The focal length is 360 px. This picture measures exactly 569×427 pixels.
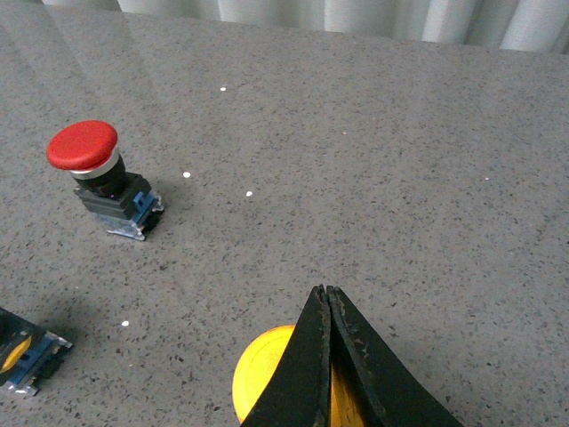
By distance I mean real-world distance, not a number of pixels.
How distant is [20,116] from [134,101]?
113 mm

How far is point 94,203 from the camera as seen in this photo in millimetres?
213

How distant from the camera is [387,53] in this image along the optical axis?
369 mm

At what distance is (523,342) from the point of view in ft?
0.613

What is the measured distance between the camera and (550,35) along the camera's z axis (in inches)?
14.14

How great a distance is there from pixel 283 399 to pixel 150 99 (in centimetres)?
34.9

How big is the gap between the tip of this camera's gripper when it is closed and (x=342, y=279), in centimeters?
12.0

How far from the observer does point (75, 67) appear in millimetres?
396

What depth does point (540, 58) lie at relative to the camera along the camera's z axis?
345 millimetres

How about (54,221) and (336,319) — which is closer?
(336,319)

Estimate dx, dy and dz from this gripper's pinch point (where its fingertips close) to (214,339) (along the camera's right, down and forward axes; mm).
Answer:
(-47, 46, 98)

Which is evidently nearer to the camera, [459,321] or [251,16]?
[459,321]

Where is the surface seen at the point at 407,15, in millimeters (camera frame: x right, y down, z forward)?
(145, -239, 415)

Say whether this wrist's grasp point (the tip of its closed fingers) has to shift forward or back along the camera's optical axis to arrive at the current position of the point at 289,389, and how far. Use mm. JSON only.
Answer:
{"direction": "back", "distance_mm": 37}

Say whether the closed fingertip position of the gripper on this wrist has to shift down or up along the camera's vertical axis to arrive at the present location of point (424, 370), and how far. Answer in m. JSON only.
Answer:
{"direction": "down", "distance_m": 0.057}

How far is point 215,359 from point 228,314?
0.086ft

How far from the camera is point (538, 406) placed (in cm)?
16.9

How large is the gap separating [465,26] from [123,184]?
0.390 m

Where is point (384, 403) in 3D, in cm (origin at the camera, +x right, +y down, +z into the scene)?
(1.7, 3.2, 6.0)

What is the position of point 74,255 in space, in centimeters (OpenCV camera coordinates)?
(-14.3, 2.6, 23.9)

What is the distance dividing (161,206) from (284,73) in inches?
7.70

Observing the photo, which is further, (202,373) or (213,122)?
(213,122)

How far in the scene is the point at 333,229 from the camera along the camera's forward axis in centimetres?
23.9

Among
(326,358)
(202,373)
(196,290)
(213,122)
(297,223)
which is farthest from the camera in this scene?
(213,122)

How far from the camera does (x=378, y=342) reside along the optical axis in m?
0.075

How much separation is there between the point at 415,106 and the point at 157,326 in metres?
0.274

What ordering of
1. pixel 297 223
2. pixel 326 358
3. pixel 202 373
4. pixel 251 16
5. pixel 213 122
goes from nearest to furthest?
pixel 326 358, pixel 202 373, pixel 297 223, pixel 213 122, pixel 251 16
